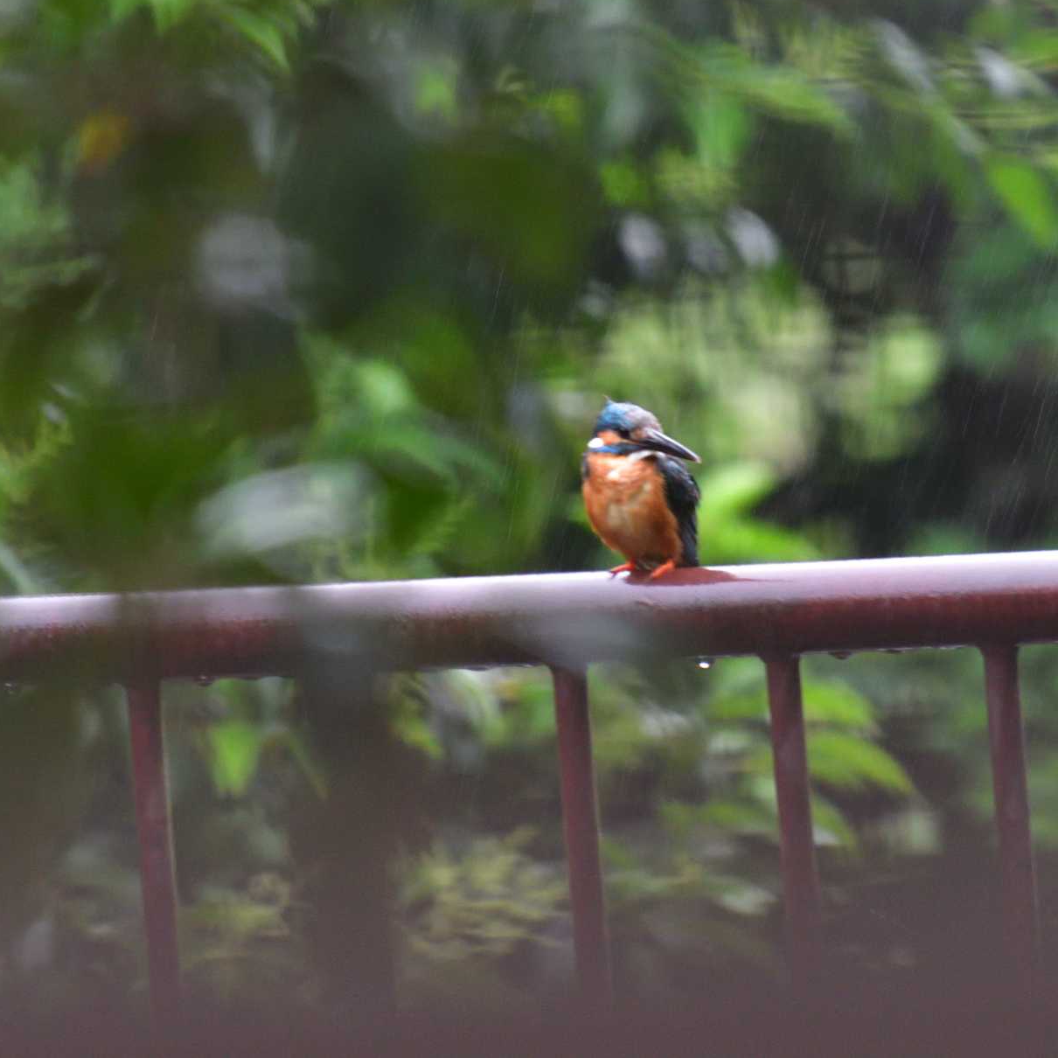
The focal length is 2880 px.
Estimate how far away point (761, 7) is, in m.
2.011
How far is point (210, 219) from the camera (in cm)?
109.1
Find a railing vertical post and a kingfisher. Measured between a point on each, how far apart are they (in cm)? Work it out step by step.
Railing vertical post: at (581, 835), depth ≈ 169.0 cm
Kingfisher: at (640, 491), depth ≈ 183.5 cm
Difference across the image ≈ 20.3 cm
Depth difference = 183.5 − 169.0 = 14.5 cm
Total distance = √(difference across the image² + depth difference²) = √(20.3² + 14.5²) = 24.9 cm
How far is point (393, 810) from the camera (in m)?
1.105
